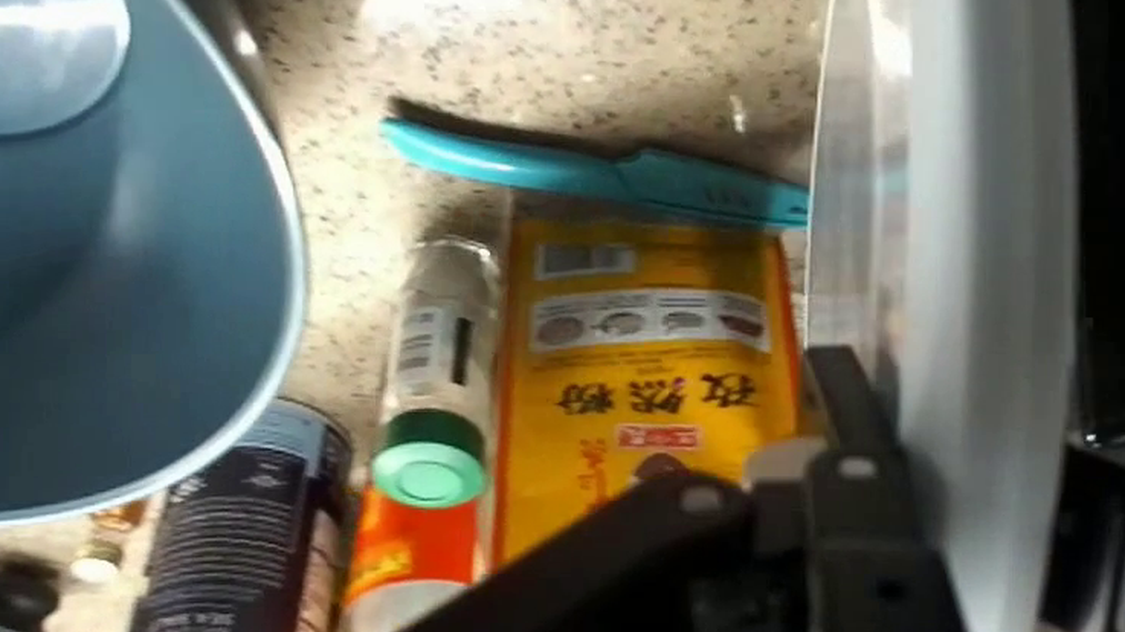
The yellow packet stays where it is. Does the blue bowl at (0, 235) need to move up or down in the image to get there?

down

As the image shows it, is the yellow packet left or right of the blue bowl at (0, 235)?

right

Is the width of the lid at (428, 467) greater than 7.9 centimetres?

no

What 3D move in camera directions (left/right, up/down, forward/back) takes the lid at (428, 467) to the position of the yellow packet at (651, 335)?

right by 8.1 centimetres, up by 4.8 centimetres, forward by 2.7 centimetres

